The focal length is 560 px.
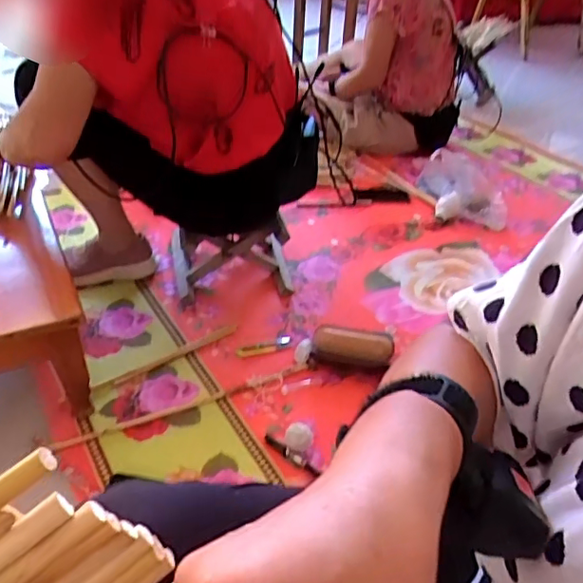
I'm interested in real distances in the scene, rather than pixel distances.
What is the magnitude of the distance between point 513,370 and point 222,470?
0.67 meters

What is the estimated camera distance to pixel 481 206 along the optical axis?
1.49 metres

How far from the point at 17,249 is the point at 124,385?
0.32 metres

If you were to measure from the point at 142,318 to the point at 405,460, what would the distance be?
1.03 metres

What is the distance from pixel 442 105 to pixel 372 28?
0.34 m

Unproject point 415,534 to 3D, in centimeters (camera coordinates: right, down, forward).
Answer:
(4.2, 8.2, 18.9)

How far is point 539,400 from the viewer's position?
1.012 ft

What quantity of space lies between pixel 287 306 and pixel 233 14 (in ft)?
1.90

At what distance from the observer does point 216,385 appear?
1.03 meters

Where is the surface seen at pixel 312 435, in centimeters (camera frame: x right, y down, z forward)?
(3.6, 24.2, 93.7)

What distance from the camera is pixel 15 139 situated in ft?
2.93

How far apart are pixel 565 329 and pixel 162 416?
80.0 cm

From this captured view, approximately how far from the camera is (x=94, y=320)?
1.17m

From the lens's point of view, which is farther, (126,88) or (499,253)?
(499,253)

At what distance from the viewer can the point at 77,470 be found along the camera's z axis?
0.88m

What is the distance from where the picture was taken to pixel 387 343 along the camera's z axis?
1068 millimetres

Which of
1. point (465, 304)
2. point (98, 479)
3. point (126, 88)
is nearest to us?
point (465, 304)

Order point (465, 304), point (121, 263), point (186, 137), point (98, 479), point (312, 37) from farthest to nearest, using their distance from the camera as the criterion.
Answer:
point (312, 37) > point (121, 263) > point (186, 137) > point (98, 479) > point (465, 304)

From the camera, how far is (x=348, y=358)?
106.2 cm

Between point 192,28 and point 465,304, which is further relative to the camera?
point 192,28

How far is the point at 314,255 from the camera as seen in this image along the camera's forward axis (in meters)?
1.34

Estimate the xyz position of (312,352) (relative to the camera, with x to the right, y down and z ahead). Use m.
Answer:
(0.041, 0.118, 1.072)
